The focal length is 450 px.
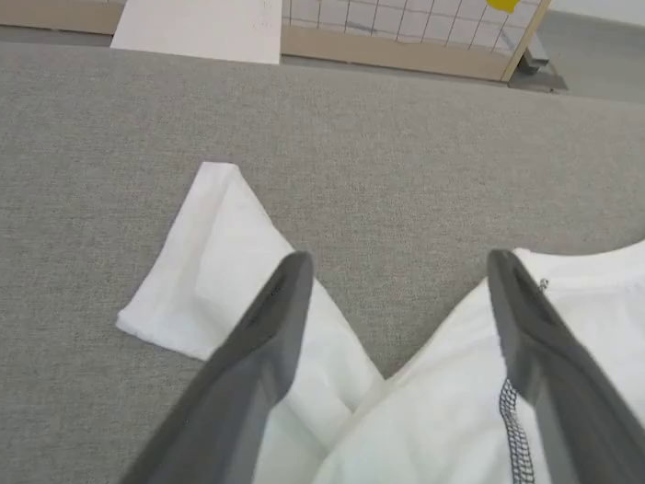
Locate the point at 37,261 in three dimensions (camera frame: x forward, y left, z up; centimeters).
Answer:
(22.5, 13.1, -0.9)

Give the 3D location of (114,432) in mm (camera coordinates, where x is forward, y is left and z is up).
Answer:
(190, 82, -76)

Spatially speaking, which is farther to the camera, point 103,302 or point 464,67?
point 464,67

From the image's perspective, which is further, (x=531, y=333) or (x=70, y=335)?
(x=70, y=335)

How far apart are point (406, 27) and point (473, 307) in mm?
724

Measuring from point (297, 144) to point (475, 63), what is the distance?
72.5 centimetres

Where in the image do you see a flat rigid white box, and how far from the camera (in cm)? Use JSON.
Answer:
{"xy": [197, 13], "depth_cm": 67.4}

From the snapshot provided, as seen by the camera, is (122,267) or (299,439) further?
(122,267)

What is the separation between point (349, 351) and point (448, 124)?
187 mm

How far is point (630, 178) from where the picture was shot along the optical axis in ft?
0.972

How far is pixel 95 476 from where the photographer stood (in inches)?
7.19

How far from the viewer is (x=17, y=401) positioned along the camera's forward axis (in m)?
0.194

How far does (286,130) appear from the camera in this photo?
11.20 inches

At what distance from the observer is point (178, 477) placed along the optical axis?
60 mm

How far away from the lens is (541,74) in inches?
35.91

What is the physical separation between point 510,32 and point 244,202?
77.7 cm

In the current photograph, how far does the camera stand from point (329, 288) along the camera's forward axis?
0.746 feet

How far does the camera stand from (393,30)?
80.0 centimetres
